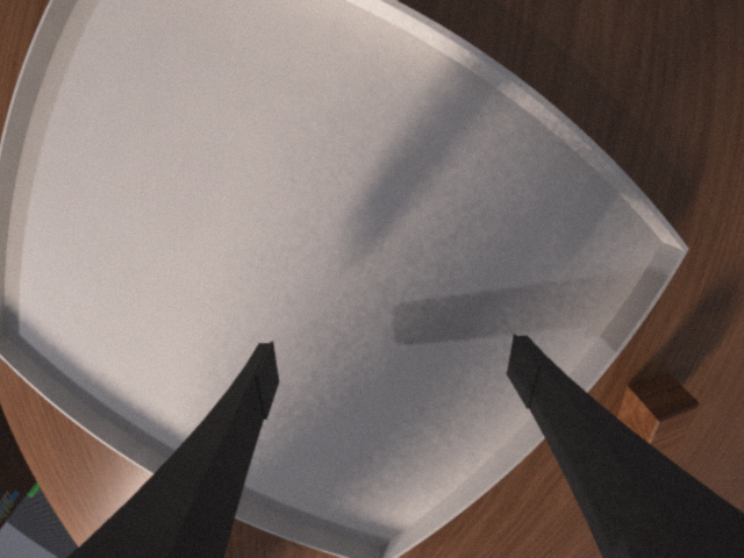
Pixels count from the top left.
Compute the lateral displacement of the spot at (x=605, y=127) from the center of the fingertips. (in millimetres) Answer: Roughly 83 mm to the right for the spot at (x=605, y=127).
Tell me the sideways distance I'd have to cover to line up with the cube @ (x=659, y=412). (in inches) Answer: About 5.1 in to the right, I think.
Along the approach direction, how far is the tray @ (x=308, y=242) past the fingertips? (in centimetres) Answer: 2.0 cm or so.
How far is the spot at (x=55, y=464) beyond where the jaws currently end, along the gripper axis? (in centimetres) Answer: Roughly 3.2 cm.
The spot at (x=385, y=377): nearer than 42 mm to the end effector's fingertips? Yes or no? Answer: yes
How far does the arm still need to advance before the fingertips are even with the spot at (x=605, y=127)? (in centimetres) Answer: About 1.9 cm, forward only.
